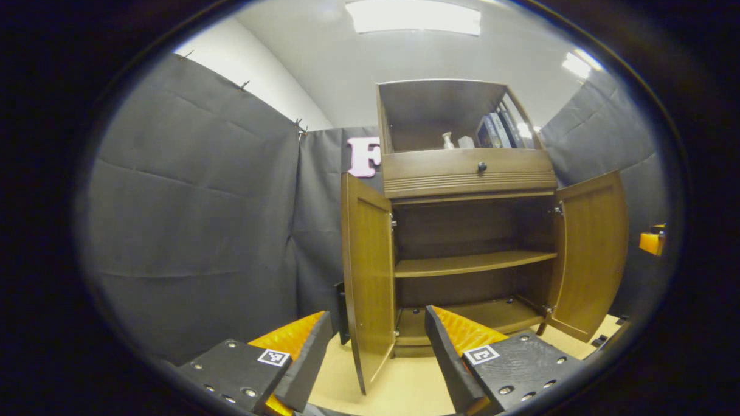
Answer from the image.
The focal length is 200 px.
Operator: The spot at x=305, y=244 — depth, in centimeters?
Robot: 117.0 centimeters.
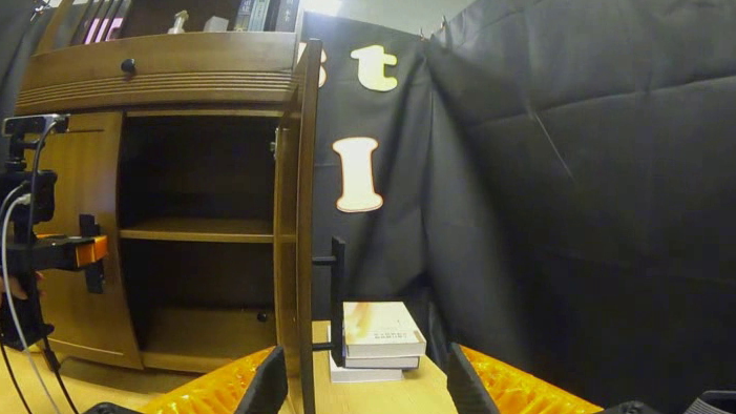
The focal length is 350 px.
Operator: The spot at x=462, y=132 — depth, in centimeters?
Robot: 108.6 centimeters.
